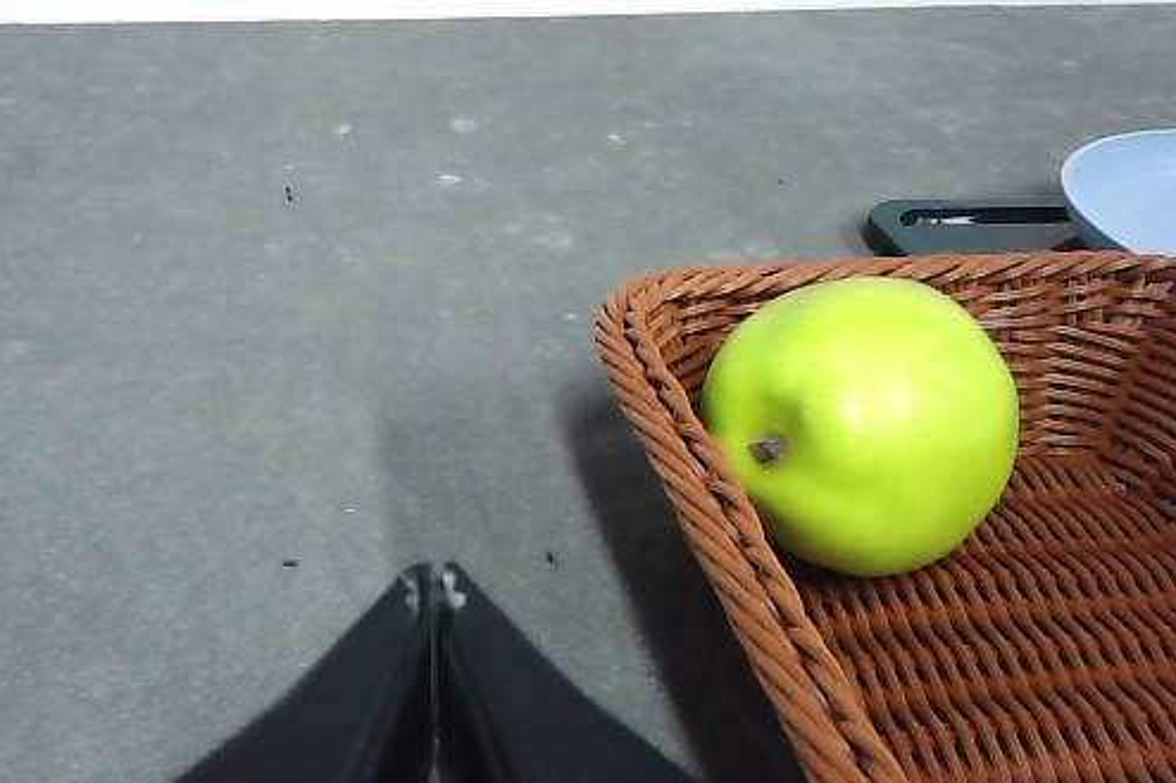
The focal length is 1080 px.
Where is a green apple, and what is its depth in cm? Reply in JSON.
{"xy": [858, 398], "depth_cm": 24.5}
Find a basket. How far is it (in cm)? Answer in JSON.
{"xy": [1005, 672], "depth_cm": 26.1}
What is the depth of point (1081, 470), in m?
0.329
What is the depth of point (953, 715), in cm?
24.9
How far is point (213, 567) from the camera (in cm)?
30.4
